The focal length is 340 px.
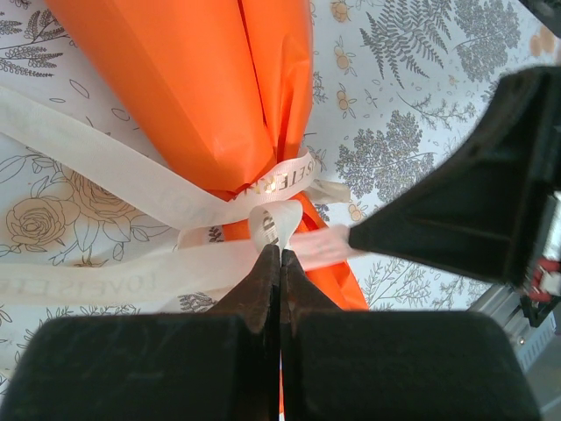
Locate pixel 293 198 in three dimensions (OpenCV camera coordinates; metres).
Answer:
(0.010, -0.007, 0.205)

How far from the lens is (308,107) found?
21.6 cm

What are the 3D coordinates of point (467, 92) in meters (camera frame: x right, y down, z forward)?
(0.217, -0.135, 0.388)

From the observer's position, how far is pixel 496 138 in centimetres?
15.1

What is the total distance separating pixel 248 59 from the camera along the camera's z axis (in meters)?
0.175

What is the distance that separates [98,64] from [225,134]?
69mm

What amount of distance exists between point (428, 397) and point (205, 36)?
16.6cm

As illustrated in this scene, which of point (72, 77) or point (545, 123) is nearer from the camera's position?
point (545, 123)

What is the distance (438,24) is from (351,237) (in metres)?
0.301

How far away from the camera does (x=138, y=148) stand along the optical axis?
213mm

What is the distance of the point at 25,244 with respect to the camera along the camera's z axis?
183mm

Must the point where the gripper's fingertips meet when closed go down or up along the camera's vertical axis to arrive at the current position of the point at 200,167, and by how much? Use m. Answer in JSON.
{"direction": "up", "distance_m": 0.042}

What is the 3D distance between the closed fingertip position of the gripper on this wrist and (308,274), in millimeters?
59

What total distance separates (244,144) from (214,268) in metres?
0.075

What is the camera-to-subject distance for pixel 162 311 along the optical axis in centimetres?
22.6

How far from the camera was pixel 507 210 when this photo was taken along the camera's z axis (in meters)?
0.159

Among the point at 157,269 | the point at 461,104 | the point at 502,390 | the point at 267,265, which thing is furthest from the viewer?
the point at 461,104

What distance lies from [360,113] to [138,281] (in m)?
0.227

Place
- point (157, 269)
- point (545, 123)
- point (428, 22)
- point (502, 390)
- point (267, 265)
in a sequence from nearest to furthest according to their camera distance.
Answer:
point (502, 390) → point (267, 265) → point (545, 123) → point (157, 269) → point (428, 22)

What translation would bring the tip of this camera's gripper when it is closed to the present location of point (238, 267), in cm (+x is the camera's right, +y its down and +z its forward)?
(-2.3, 1.4, 5.0)

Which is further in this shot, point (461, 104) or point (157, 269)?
point (461, 104)

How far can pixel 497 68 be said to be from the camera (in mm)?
421

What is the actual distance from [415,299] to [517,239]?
0.199 m

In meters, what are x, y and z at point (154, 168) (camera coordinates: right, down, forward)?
(-0.064, -0.022, 0.180)

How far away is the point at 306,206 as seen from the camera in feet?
0.694

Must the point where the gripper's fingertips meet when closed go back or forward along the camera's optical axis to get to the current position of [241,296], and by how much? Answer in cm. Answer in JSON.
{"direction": "back", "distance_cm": 5.9}
